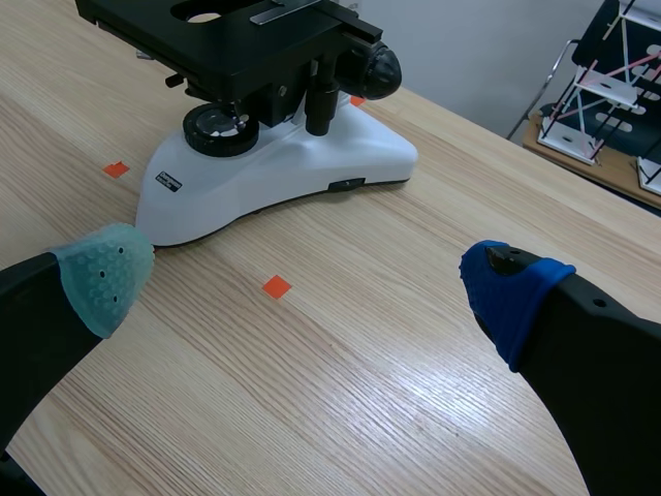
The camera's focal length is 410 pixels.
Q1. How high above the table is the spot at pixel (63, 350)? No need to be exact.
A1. 22cm.

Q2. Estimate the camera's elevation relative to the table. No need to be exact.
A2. 31cm.

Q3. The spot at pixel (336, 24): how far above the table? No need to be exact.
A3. 19cm.

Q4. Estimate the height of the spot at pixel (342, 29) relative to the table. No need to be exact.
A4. 18cm.

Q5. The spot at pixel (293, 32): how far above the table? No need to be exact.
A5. 19cm.

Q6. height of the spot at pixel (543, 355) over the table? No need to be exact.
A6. 24cm.

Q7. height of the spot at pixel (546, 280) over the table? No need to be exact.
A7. 25cm.

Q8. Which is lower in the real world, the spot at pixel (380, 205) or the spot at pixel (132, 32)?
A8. The spot at pixel (380, 205).

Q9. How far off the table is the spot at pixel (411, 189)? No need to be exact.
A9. 0cm.

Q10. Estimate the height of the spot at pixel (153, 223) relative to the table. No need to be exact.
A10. 3cm.

